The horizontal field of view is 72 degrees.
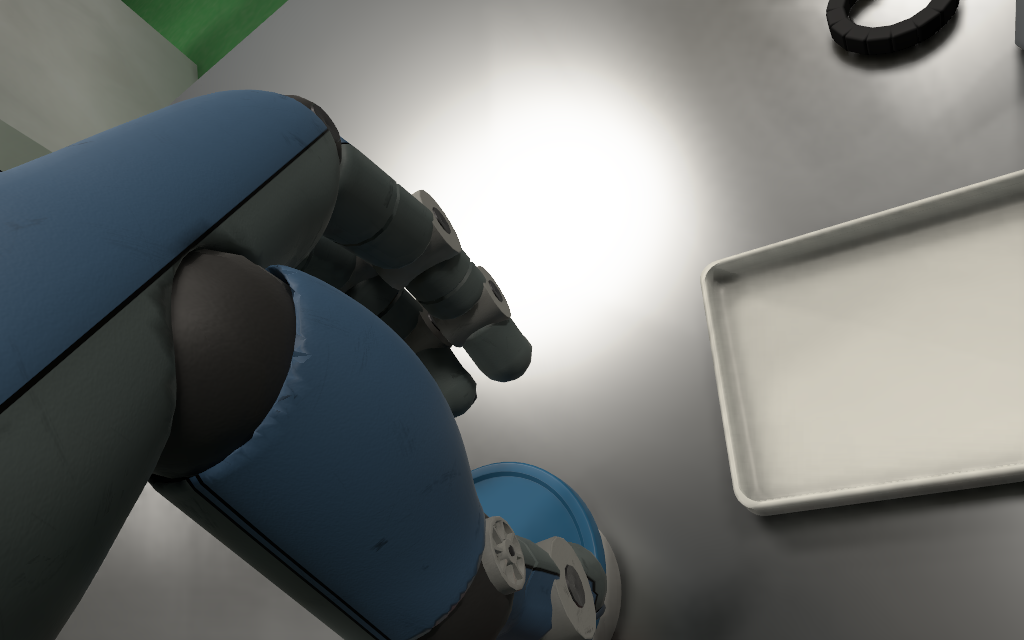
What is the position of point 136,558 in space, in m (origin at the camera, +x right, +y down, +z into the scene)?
(-0.281, 0.178, 0.530)

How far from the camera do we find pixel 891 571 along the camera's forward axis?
28.2cm

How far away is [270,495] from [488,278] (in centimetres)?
18.1

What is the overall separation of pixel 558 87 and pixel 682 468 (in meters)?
0.308

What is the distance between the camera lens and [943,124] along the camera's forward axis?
0.357 metres

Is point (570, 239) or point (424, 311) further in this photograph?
point (570, 239)

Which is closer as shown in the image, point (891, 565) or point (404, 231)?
point (404, 231)

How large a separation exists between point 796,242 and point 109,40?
3024 millimetres

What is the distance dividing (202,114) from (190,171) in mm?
26

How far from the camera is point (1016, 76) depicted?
34.9cm

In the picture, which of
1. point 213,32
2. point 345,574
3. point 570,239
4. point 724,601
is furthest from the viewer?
point 213,32

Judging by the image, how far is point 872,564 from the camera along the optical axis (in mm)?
287

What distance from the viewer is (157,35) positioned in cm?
305.4

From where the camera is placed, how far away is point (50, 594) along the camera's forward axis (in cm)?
8.0

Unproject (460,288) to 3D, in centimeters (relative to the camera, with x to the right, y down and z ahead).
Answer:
(-1.9, -1.2, 26.6)

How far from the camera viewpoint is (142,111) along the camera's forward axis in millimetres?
2574

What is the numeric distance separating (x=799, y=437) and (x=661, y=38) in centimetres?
30.4

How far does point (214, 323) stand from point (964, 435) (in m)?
0.295

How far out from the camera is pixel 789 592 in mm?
298

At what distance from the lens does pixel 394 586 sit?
0.433 ft

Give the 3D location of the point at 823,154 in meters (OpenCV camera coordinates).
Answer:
(0.169, -0.090, 0.385)

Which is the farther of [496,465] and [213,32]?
[213,32]

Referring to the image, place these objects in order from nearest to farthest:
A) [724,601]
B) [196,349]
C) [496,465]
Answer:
1. [196,349]
2. [724,601]
3. [496,465]
